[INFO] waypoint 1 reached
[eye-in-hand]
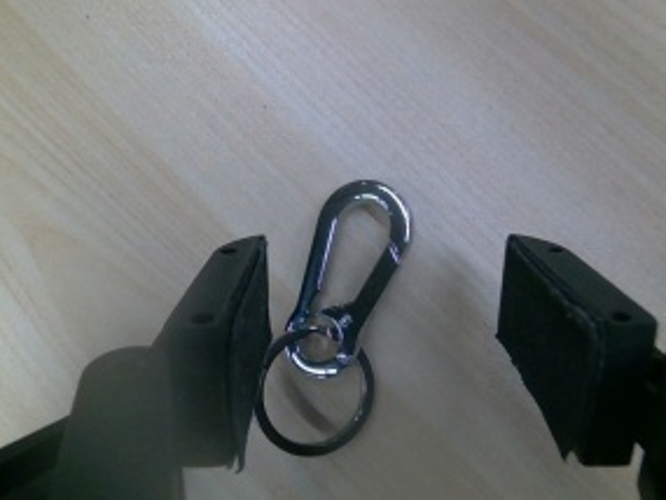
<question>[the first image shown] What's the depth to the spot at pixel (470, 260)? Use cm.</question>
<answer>12.7 cm</answer>
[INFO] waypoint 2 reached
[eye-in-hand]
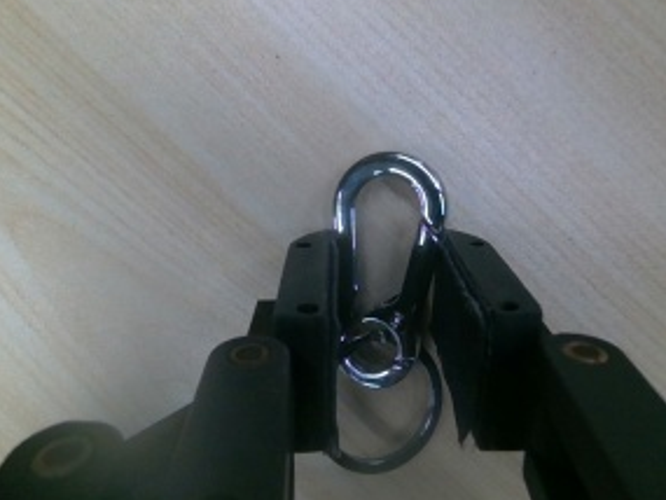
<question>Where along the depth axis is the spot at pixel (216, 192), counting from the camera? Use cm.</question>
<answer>11.1 cm</answer>
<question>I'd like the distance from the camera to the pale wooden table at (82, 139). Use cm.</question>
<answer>11.1 cm</answer>
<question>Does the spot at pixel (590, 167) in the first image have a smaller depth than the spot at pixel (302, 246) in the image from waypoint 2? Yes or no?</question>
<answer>no</answer>
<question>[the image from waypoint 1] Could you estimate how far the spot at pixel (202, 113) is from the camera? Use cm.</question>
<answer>13.3 cm</answer>
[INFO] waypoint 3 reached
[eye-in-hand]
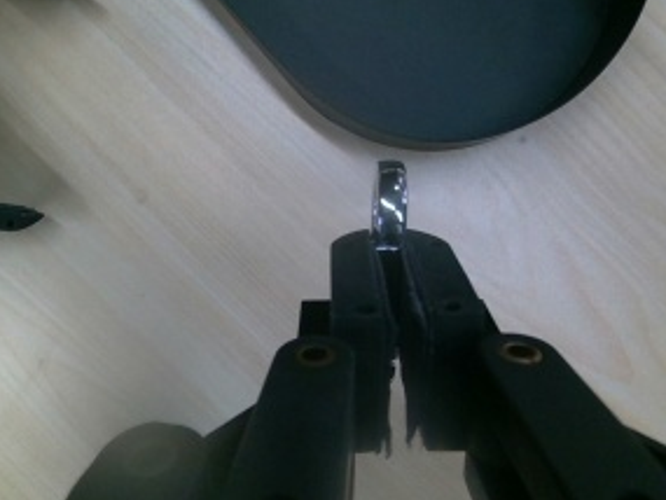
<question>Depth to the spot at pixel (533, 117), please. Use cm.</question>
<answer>20.8 cm</answer>
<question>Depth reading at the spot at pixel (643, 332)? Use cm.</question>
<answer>21.5 cm</answer>
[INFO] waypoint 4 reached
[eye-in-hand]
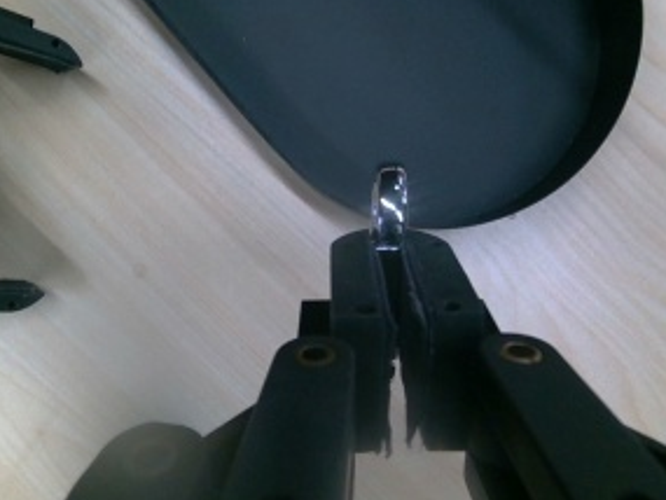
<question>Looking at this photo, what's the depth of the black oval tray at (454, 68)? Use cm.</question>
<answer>21.5 cm</answer>
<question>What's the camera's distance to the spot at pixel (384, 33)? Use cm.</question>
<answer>21.4 cm</answer>
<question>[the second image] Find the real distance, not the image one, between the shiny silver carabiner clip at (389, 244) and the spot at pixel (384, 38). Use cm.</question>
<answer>4.4 cm</answer>
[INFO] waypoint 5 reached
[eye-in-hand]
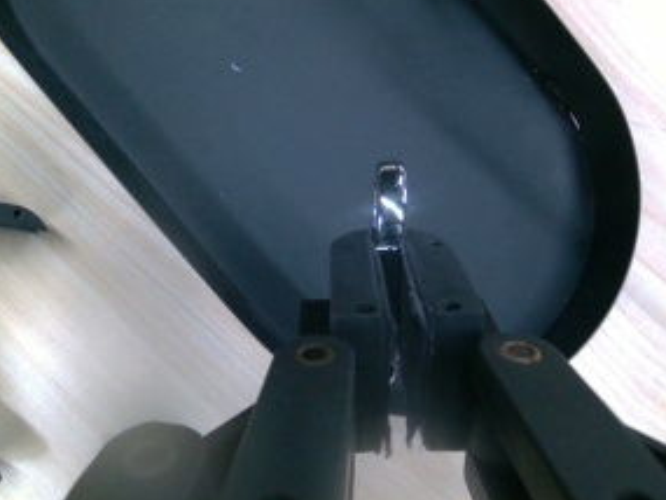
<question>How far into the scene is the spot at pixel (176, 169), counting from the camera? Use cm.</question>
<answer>20.3 cm</answer>
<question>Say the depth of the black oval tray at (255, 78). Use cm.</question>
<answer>20.3 cm</answer>
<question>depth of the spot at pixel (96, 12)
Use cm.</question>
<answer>20.3 cm</answer>
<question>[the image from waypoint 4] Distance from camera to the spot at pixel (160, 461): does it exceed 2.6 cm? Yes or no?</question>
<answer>yes</answer>
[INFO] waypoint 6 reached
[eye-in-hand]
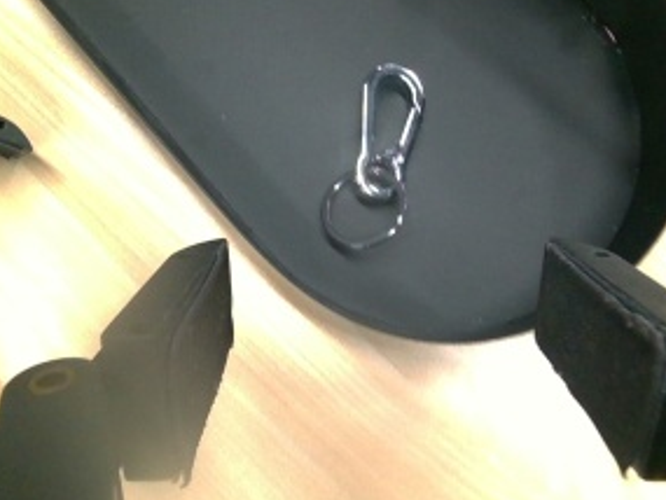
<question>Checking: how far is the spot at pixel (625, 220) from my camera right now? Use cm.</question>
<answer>17.6 cm</answer>
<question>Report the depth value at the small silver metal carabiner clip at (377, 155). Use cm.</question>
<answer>18.3 cm</answer>
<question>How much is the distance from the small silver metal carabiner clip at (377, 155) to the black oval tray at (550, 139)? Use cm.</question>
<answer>6.3 cm</answer>
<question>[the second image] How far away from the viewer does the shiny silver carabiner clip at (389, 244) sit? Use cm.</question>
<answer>10.0 cm</answer>
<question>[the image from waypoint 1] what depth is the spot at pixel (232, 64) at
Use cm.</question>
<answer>13.3 cm</answer>
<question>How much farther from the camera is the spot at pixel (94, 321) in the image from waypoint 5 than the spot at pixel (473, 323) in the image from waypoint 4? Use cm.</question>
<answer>12.6 cm</answer>
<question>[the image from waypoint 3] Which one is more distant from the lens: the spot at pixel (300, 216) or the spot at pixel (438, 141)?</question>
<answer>the spot at pixel (300, 216)</answer>
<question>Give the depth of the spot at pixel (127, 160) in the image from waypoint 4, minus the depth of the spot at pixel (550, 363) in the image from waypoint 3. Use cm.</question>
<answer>14.9 cm</answer>
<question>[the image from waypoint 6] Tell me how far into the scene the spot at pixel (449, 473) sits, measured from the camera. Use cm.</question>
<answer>16.9 cm</answer>
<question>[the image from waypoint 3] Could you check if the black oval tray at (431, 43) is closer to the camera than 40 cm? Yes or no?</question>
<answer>yes</answer>
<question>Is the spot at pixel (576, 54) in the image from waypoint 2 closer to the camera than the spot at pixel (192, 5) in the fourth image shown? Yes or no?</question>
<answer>yes</answer>
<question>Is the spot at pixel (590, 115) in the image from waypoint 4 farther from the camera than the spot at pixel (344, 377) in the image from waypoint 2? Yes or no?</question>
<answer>yes</answer>
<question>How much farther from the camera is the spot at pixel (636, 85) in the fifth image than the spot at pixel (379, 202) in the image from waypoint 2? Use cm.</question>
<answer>10.1 cm</answer>
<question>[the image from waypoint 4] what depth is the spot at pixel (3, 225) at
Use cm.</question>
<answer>21.9 cm</answer>
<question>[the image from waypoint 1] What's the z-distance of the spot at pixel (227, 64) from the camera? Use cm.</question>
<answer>13.3 cm</answer>
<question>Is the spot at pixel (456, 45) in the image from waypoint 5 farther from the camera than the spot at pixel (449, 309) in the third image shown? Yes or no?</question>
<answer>yes</answer>
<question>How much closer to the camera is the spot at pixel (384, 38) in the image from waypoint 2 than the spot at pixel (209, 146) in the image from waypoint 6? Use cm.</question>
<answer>8.0 cm</answer>
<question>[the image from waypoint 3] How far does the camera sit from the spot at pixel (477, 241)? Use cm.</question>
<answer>21.4 cm</answer>
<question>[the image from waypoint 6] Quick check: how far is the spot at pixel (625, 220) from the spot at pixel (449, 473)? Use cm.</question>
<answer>10.6 cm</answer>
